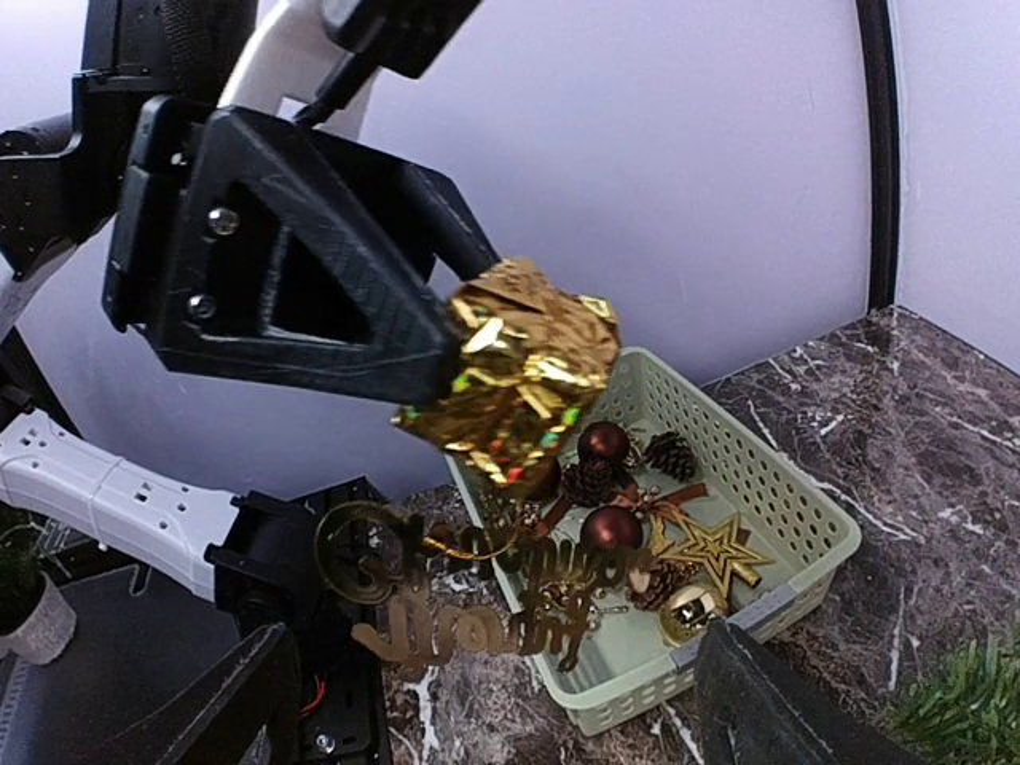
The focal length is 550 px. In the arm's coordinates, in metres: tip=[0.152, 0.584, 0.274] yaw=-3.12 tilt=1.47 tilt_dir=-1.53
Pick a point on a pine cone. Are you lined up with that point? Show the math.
Pine cone: at (666, 453)
Going straight down, the gripper lands: below the picture
Gap right in the picture ≈ 0.099 m
Gap up in the picture ≈ 0.305 m
Picture right, in the arm's axes = (cos(yaw), sin(yaw)) = (cos(-3.12), sin(-3.12)) = (-1.000, -0.022)
Picture up, in the arm's axes = (-sin(yaw), cos(yaw)) = (0.022, -1.000)
Move = gap right * picture right + gap up * picture up = 0.099 * (-1.000, -0.022) + 0.305 * (0.022, -1.000) = (-0.092, -0.307) m
Target = tip + move = (0.152, 0.584) + (-0.092, -0.307) = (0.060, 0.277) m
Distance to move = sqrt((-0.092)^2 + (-0.307)^2) = 0.320 m
Lined up (within 0.02 m)? 0.320 >= 0.02, so no
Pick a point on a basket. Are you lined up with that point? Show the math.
Basket: at (745, 474)
Going straight down, the gripper lands: below the picture
Gap right in the picture ≈ 0.147 m
Gap up in the picture ≈ 0.242 m
Picture right, in the arm's axes = (cos(yaw), sin(yaw)) = (cos(-3.12), sin(-3.12)) = (-1.000, -0.022)
Picture up, in the arm's axes = (-sin(yaw), cos(yaw)) = (0.022, -1.000)
Move = gap right * picture right + gap up * picture up = 0.147 * (-1.000, -0.022) + 0.242 * (0.022, -1.000) = (-0.142, -0.245) m
Target = tip + move = (0.152, 0.584) + (-0.142, -0.245) = (0.010, 0.339) m
Distance to move = sqrt((-0.142)^2 + (-0.245)^2) = 0.283 m
Lined up (within 0.02 m)? 0.283 >= 0.02, so no
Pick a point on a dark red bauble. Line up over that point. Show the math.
Dark red bauble: at (611, 526)
Going straight down, the gripper lands: below the picture
Gap right in the picture ≈ 0.037 m
Gap up in the picture ≈ 0.225 m
Picture right, in the arm's axes = (cos(yaw), sin(yaw)) = (cos(-3.12), sin(-3.12)) = (-1.000, -0.022)
Picture up, in the arm's axes = (-sin(yaw), cos(yaw)) = (0.022, -1.000)
Move = gap right * picture right + gap up * picture up = 0.037 * (-1.000, -0.022) + 0.225 * (0.022, -1.000) = (-0.032, -0.226) m
Target = tip + move = (0.152, 0.584) + (-0.032, -0.226) = (0.120, 0.358) m
Distance to move = sqrt((-0.032)^2 + (-0.226)^2) = 0.228 m
Lined up before moving (within 0.02 m)? 0.228 >= 0.02, so no
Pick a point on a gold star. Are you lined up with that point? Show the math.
Gold star: at (713, 549)
Going straight down, the gripper lands: below the picture
Gap right in the picture ≈ 0.111 m
Gap up in the picture ≈ 0.207 m
Picture right, in the arm's axes = (cos(yaw), sin(yaw)) = (cos(-3.12), sin(-3.12)) = (-1.000, -0.022)
Picture up, in the arm's axes = (-sin(yaw), cos(yaw)) = (0.022, -1.000)
Move = gap right * picture right + gap up * picture up = 0.111 * (-1.000, -0.022) + 0.207 * (0.022, -1.000) = (-0.106, -0.209) m
Target = tip + move = (0.152, 0.584) + (-0.106, -0.209) = (0.046, 0.375) m
Distance to move = sqrt((-0.106)^2 + (-0.209)^2) = 0.234 m
Lined up (within 0.02 m)? 0.234 >= 0.02, so no
